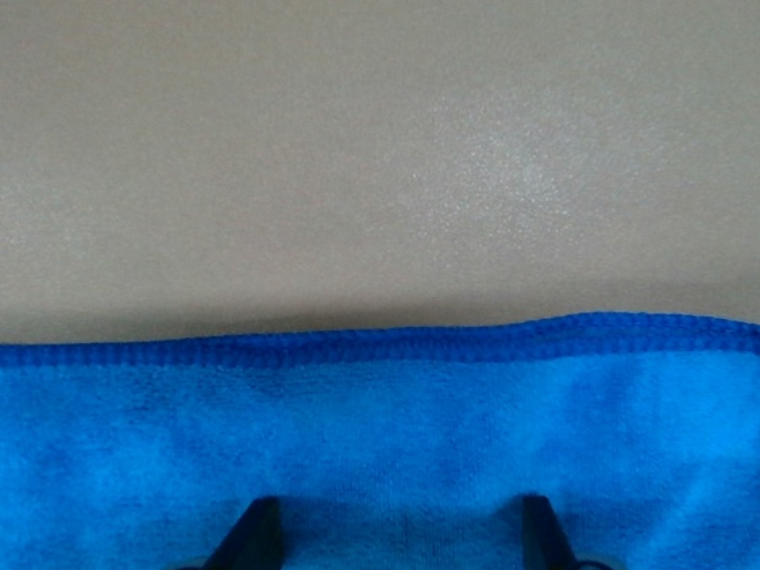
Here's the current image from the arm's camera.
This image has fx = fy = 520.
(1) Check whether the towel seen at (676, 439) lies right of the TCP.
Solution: yep
